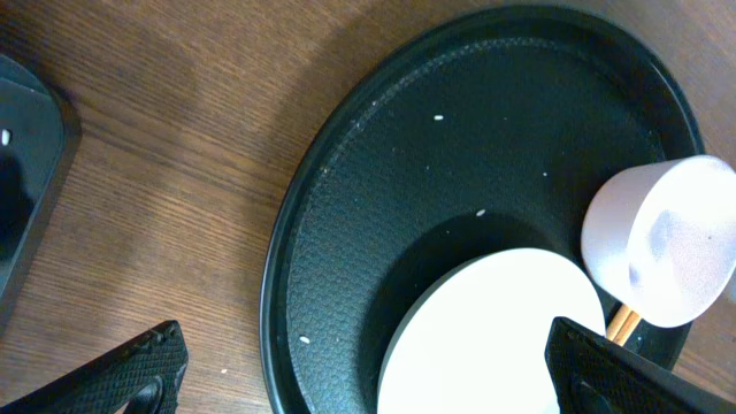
side shift to align with the plate at column 495, row 332: Right 0.09 m
forward fingertip travel left to the plate at column 495, row 332: 0.13 m
